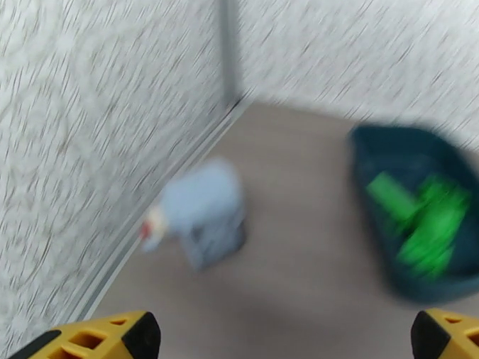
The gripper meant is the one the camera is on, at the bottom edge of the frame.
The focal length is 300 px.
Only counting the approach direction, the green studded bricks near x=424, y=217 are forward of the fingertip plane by 18.0 cm.
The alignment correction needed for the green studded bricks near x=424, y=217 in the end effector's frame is 15.3 cm right and 6.9 cm down.
